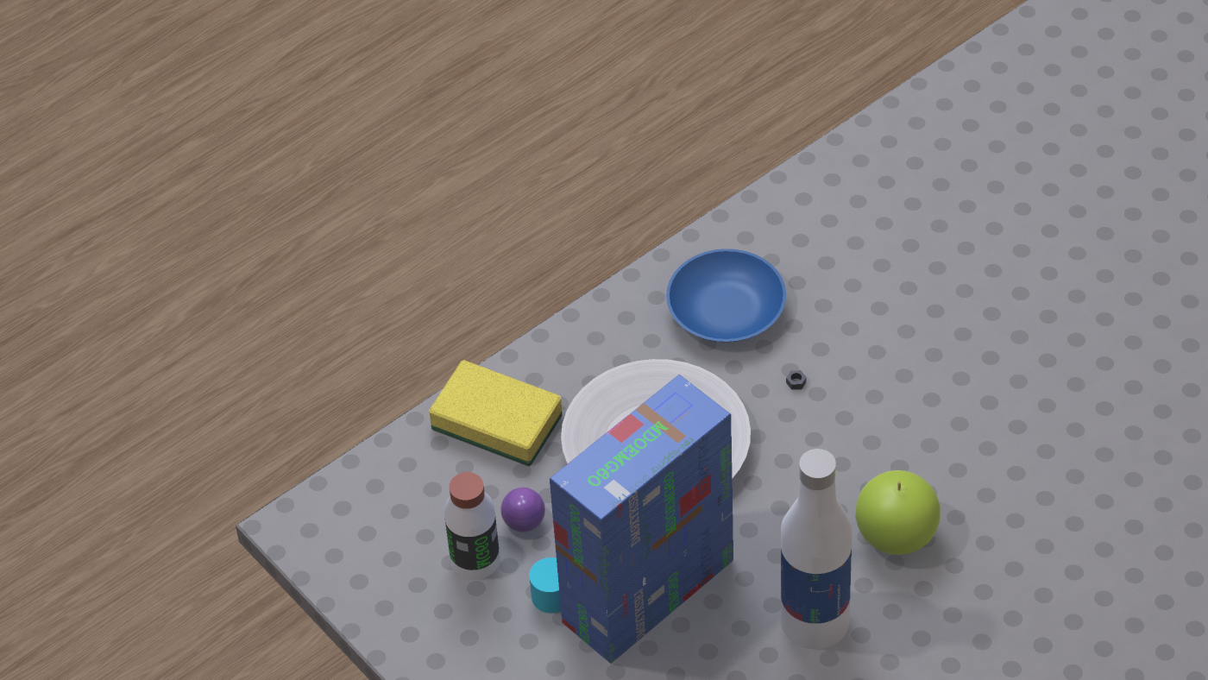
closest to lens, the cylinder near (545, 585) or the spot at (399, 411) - the cylinder near (545, 585)
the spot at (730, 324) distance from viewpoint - 3.17 m
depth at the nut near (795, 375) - 3.13 m
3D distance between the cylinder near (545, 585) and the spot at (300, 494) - 0.26 m
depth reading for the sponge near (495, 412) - 3.09 m
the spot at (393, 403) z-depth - 4.04 m
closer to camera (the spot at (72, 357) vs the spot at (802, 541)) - the spot at (802, 541)
